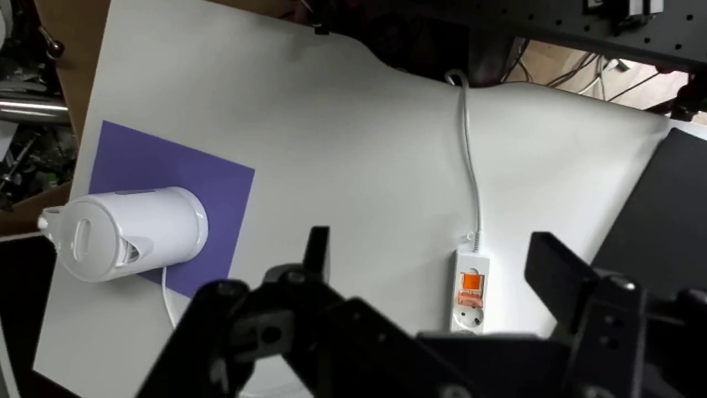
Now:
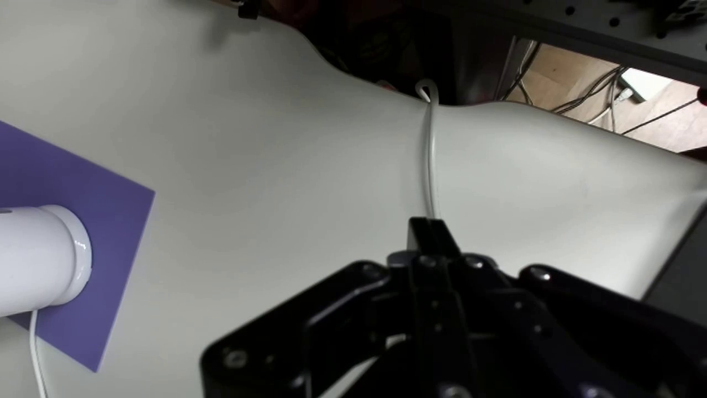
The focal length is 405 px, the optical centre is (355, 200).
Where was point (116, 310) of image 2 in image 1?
[231, 261]
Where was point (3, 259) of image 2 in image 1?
[162, 223]
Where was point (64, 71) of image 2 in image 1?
[173, 83]
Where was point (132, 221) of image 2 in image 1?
[238, 193]
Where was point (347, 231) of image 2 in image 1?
[406, 185]
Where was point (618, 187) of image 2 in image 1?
[599, 136]
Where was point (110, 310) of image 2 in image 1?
[225, 262]
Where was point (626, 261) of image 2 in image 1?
[608, 187]
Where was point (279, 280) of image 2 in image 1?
[357, 226]
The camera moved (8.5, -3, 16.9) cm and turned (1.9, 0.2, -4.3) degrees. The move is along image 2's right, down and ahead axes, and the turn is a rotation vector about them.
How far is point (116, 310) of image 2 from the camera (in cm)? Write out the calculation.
Same point in image 1: (231, 261)
Lens distortion: small
Corrected for the turn = (231, 261) rotated by (-1.9, -0.2, 4.3) degrees = (224, 265)
Disparity in x = 224 - 116 = 108 px
Pixels from centre = 224 - 355 = -131 px
Depth = (focal length × move right - pixels from centre × move ahead) / disparity = (405 × 8.5 - (-131) × 16.9) / 108 = (3442.5 - (-2213.9)) / 108 = 5656.4 / 108 = 52.4 cm
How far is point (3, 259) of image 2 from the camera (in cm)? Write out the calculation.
Same point in image 1: (162, 223)
Lens distortion: small
Corrected for the turn = (162, 223) rotated by (-1.9, -0.2, 4.3) degrees = (158, 222)
Disparity in x = 158 - 3 = 155 px
Pixels from centre = 158 - 355 = -197 px
Depth = (focal length × move right - pixels from centre × move ahead) / disparity = (405 × 8.5 - (-197) × 16.9) / 155 = (3442.5 - (-3329.3)) / 155 = 6771.8 / 155 = 43.7 cm
